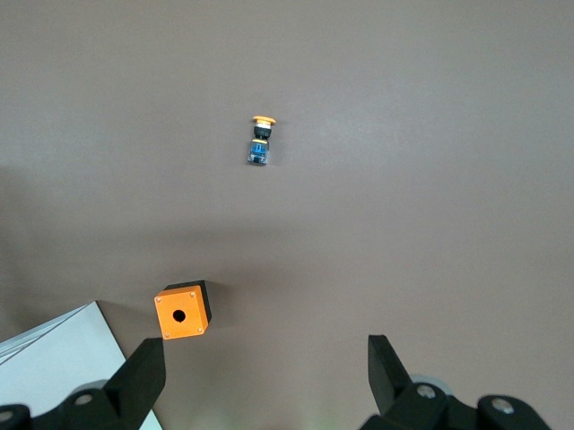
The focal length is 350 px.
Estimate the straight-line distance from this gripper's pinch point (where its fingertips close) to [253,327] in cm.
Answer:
51.5

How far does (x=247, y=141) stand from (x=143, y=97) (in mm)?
196

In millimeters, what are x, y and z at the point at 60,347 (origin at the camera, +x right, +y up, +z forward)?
(-347, -199, 521)

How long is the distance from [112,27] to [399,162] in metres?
0.544

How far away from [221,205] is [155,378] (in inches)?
19.44

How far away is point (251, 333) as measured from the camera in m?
0.655

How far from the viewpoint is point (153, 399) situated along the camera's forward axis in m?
0.137

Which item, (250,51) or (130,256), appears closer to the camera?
(250,51)

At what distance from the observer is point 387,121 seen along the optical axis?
59.8cm

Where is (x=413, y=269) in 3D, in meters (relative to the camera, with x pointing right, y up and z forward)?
(0.226, -0.097, 0.633)

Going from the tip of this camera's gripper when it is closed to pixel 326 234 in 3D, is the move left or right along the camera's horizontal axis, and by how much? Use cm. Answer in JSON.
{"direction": "right", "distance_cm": 7.9}

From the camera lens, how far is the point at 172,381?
670mm

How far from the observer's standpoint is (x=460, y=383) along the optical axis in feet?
2.172

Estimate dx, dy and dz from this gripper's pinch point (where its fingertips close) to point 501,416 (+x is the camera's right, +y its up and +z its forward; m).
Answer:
(0.067, 0.006, -0.072)

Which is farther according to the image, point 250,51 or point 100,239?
point 100,239

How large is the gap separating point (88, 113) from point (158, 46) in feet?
0.559

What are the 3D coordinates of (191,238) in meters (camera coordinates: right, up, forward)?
(-0.178, -0.041, 0.632)

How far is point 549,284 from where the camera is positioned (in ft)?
2.074

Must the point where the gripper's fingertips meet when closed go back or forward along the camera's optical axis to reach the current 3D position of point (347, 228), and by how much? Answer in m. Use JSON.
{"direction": "forward", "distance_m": 0.461}

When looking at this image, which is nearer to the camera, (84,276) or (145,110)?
(145,110)

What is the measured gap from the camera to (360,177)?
0.612 m

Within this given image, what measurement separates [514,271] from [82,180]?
802 mm

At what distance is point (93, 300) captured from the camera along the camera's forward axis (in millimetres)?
649

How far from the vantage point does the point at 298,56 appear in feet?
1.922

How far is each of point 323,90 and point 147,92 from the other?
0.997 ft
